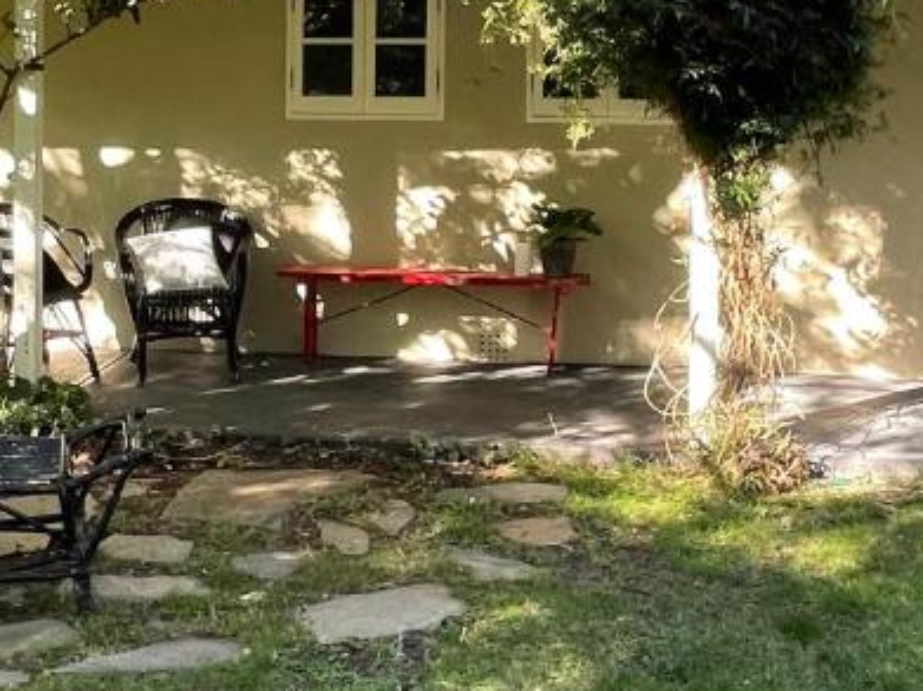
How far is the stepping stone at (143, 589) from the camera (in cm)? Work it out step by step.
Opposite edges: (93, 589), (209, 589)
Physical size ≈ 34.7 cm
Apparent size = 209 - 93 = 116 px
Focal length ≈ 1370 px
Distance = focal length · physical size / apparent size = 1370 · 34.7 / 116 = 409.8 cm
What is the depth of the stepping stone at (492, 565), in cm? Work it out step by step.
Opposite edges: (450, 558), (533, 576)
Physical size ≈ 26.7 cm
Apparent size = √((533 - 450)² + (576 - 558)²) = 85 px
Distance = focal length · physical size / apparent size = 1370 · 26.7 / 85 = 430.3 cm
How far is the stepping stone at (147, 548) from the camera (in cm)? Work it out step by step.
Opposite edges: (100, 549), (192, 550)
Physical size ≈ 29.8 cm
Apparent size = √((192 - 100)² + (550 - 549)²) = 92 px
Distance = focal length · physical size / apparent size = 1370 · 29.8 / 92 = 443.8 cm
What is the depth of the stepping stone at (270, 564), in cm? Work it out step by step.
Opposite edges: (230, 564), (311, 560)
Physical size ≈ 25.4 cm
Apparent size = √((311 - 230)² + (564 - 560)²) = 81 px
Distance = focal length · physical size / apparent size = 1370 · 25.4 / 81 = 429.6 cm
